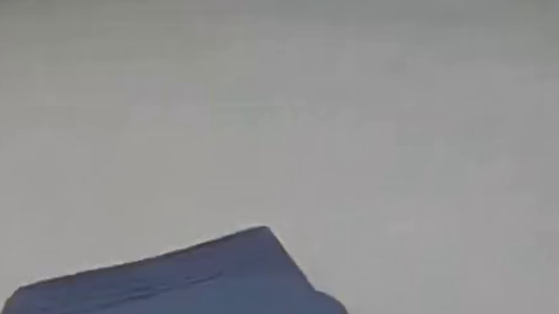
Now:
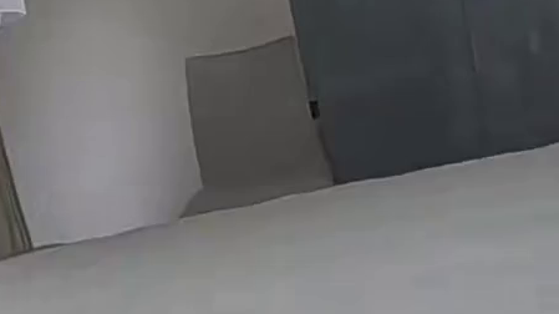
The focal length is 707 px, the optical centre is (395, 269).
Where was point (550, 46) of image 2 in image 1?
out of view
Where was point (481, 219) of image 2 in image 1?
[393, 12]
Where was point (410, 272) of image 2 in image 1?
[286, 70]
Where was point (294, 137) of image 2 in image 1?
out of view
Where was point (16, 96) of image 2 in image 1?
out of view
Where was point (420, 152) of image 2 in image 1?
out of view
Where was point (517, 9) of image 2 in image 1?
out of view
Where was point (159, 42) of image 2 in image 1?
out of view
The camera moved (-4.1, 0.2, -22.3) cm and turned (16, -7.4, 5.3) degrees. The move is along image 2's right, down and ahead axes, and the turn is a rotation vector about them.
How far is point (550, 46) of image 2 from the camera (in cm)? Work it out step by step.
Same point in image 1: out of view, so can't triangulate
Depth ~ 291.8 cm
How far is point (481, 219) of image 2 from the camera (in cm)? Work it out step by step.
Same point in image 1: (393, 12)
Lens distortion: too large to triangulate
Depth ~ 101.9 cm
